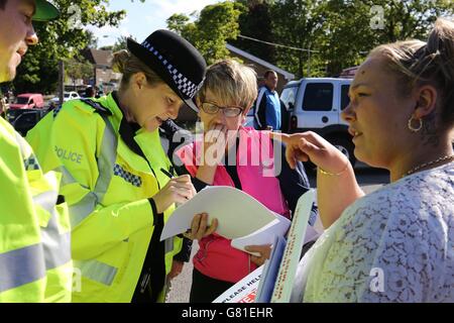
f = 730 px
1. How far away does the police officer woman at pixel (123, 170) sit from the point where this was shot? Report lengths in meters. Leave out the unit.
2.12
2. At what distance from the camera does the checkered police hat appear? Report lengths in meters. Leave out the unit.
2.24
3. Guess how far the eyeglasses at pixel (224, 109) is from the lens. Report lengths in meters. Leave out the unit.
2.52
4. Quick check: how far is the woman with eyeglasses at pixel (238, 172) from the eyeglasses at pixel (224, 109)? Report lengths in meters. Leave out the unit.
0.23
